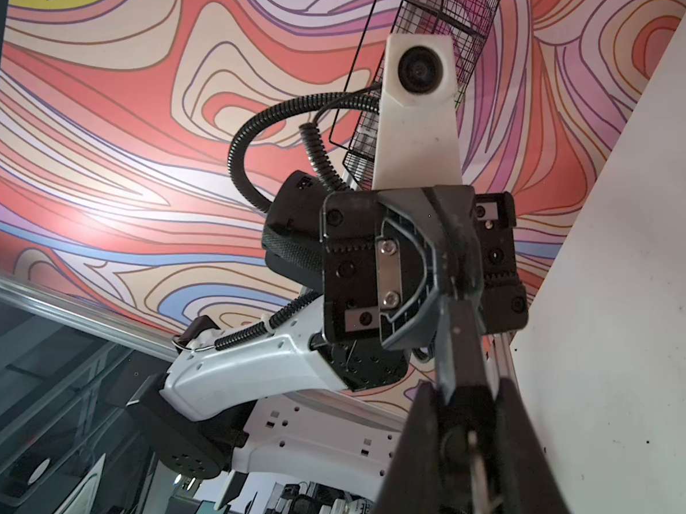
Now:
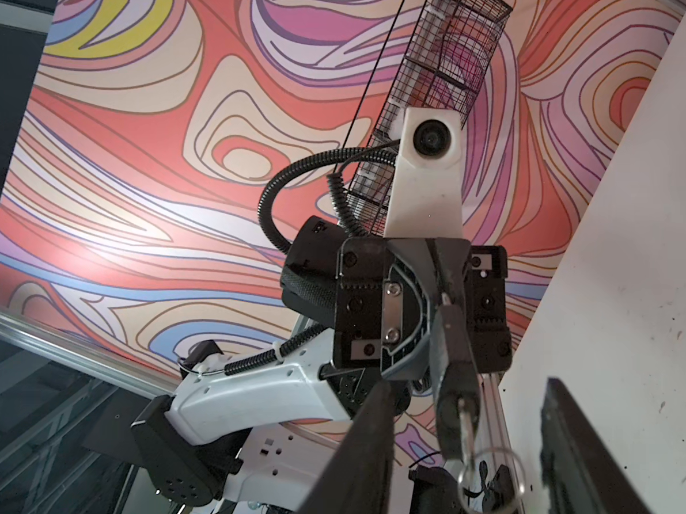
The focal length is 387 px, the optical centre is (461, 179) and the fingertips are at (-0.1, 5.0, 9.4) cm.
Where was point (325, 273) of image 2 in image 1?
[311, 233]
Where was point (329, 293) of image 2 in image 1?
[316, 255]
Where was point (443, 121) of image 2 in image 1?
[433, 48]
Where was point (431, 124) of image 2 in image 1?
[418, 51]
